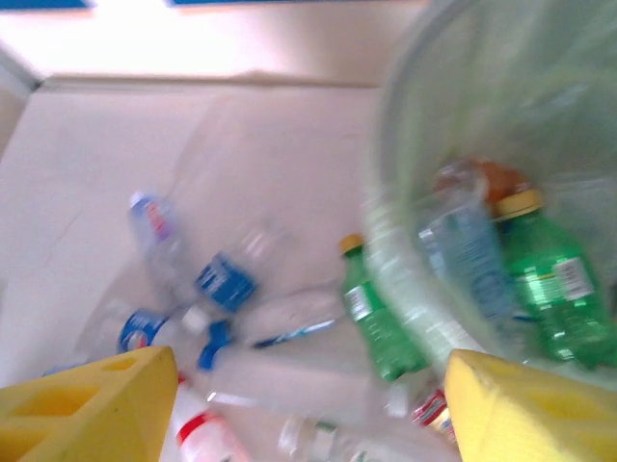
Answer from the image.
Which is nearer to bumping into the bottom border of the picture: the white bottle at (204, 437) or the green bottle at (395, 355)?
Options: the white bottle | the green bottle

the white bottle

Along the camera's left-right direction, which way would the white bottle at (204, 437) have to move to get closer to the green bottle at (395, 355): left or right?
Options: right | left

right

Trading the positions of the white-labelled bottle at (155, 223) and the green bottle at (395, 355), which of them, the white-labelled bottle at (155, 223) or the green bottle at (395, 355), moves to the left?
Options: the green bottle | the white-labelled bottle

the green bottle

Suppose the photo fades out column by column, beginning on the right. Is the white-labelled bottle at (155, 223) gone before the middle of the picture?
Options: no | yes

no

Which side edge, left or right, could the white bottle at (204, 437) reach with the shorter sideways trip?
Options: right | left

left

